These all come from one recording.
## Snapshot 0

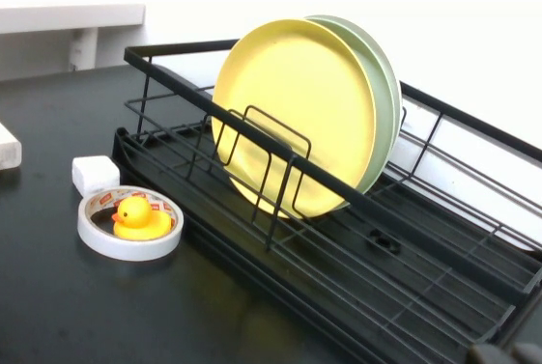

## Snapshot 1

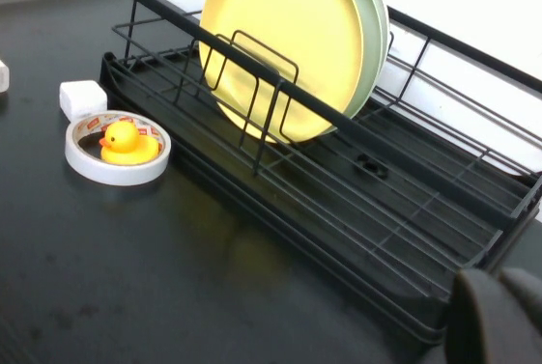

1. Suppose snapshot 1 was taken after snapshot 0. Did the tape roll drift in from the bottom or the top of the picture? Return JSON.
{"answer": "the bottom"}
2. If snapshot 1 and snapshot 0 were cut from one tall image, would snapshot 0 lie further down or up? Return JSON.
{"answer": "up"}
